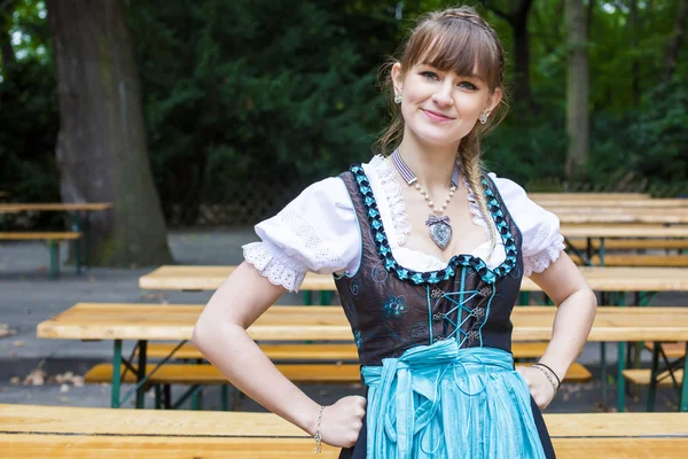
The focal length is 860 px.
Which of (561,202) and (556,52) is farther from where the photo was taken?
(556,52)

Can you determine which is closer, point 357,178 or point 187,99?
point 357,178

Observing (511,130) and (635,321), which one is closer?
(635,321)

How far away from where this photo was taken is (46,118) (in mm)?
15141

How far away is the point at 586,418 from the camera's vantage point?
245 cm

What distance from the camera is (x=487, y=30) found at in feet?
5.24

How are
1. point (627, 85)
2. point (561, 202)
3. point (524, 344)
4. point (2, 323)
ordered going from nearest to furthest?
point (524, 344)
point (2, 323)
point (561, 202)
point (627, 85)

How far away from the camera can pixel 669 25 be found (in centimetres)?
2403

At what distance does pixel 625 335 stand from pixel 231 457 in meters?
1.83

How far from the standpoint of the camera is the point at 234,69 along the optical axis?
1377 cm

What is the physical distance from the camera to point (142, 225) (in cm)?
955

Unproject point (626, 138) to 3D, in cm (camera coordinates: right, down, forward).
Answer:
(597, -192, 1809)

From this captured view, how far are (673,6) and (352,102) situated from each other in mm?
12416

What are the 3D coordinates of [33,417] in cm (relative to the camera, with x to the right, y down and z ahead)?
(-89, 54, 245)

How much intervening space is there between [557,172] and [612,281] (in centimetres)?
1224

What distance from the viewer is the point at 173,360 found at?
215 inches

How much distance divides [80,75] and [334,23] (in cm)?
852

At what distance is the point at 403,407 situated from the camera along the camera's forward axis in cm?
146

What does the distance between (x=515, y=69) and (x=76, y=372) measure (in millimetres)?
16062

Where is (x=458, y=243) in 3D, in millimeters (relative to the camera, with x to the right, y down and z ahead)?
(213, 27, 1599)

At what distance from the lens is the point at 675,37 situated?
735 inches

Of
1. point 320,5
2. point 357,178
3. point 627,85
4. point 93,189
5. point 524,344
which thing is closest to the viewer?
point 357,178

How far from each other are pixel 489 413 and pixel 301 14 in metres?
14.4
